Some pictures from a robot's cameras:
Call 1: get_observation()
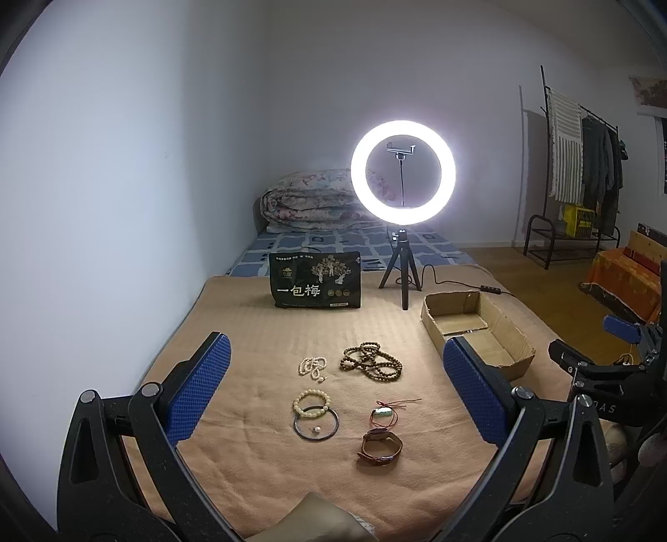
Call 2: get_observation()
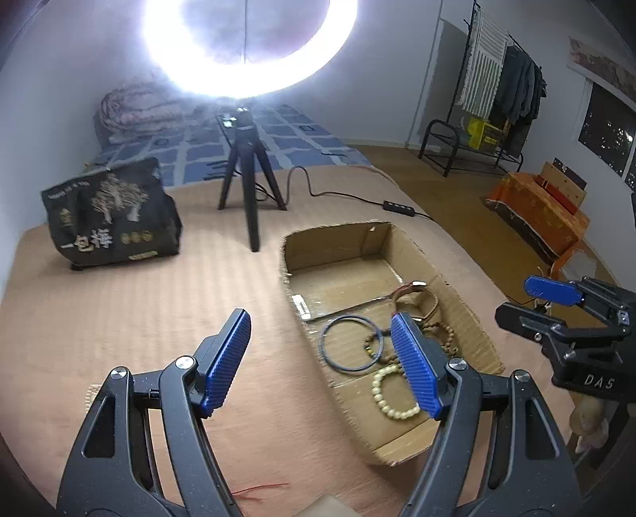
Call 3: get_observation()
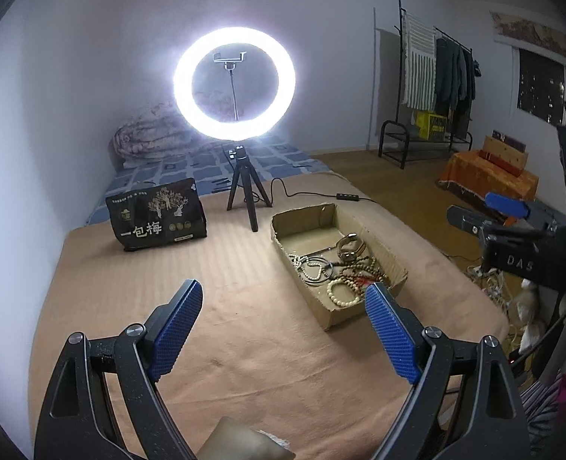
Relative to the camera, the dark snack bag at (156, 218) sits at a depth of 48cm.
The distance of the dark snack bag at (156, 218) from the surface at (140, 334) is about 48cm.
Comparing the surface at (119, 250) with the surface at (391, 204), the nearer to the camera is the surface at (119, 250).
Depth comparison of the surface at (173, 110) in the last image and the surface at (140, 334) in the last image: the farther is the surface at (173, 110) in the last image.
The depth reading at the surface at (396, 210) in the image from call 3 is 125cm.
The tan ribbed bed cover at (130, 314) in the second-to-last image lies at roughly 24cm from the camera.
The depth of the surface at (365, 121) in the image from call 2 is 167cm.
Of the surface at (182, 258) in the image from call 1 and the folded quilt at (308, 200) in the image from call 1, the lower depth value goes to the surface at (182, 258) in the image from call 1.
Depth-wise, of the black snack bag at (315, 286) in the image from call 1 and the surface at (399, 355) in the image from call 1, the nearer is the surface at (399, 355) in the image from call 1.
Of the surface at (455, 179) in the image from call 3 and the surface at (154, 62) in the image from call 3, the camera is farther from the surface at (455, 179) in the image from call 3.
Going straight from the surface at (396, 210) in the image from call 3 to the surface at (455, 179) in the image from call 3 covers 69cm.
